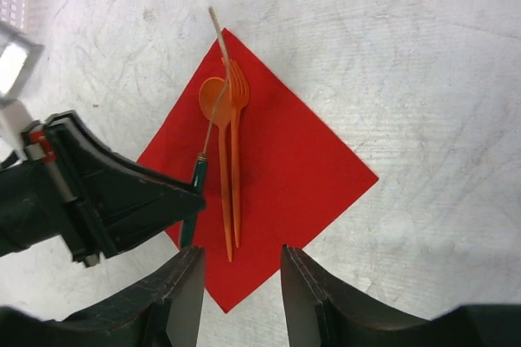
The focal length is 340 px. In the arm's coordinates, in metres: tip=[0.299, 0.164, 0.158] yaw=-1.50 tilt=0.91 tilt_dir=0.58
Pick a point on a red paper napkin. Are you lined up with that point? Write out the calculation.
Red paper napkin: pixel (302, 177)
Going straight down, the gripper lands at: (338, 211)
Offset right in the image ≈ -0.032 m
Offset up in the image ≈ 0.028 m
Image right, in the arm's axes = (cos(yaw), sin(yaw)) = (cos(-1.50), sin(-1.50)) = (0.071, -0.997)
Image up, in the arm's axes = (-sin(yaw), cos(yaw)) = (0.997, 0.071)
Move = offset right × image right + offset up × image up = -0.032 × (0.071, -0.997) + 0.028 × (0.997, 0.071) = (0.026, 0.034) m
New position = tip + move = (0.299, 0.164) + (0.026, 0.034) = (0.325, 0.198) m
Distance to move = √(0.026² + 0.034²) = 0.043 m
Lined up (within 0.02 m)? 0.043 ≥ 0.02, so no
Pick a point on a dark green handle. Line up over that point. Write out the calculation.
Dark green handle: pixel (199, 176)
Going straight down, the gripper lands at: (338, 211)
Offset right in the image ≈ -0.097 m
Offset up in the image ≈ 0.028 m
Image right, in the arm's axes = (cos(yaw), sin(yaw)) = (cos(-1.50), sin(-1.50)) = (0.071, -0.997)
Image up, in the arm's axes = (-sin(yaw), cos(yaw)) = (0.997, 0.071)
Move = offset right × image right + offset up × image up = -0.097 × (0.071, -0.997) + 0.028 × (0.997, 0.071) = (0.021, 0.099) m
New position = tip + move = (0.299, 0.164) + (0.021, 0.099) = (0.320, 0.263) m
Distance to move = √(0.021² + 0.099²) = 0.101 m
Lined up to begin with (within 0.02 m)? 0.101 ≥ 0.02, so no
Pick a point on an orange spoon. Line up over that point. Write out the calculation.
Orange spoon: pixel (211, 90)
Going straight down, the gripper lands at: (338, 211)
Offset right in the image ≈ -0.120 m
Offset up in the image ≈ 0.108 m
Image right, in the arm's axes = (cos(yaw), sin(yaw)) = (cos(-1.50), sin(-1.50)) = (0.071, -0.997)
Image up, in the arm's axes = (-sin(yaw), cos(yaw)) = (0.997, 0.071)
Move = offset right × image right + offset up × image up = -0.120 × (0.071, -0.997) + 0.108 × (0.997, 0.071) = (0.099, 0.127) m
New position = tip + move = (0.299, 0.164) + (0.099, 0.127) = (0.398, 0.291) m
Distance to move = √(0.099² + 0.127²) = 0.161 m
Lined up to begin with (within 0.02 m)? 0.161 ≥ 0.02, so no
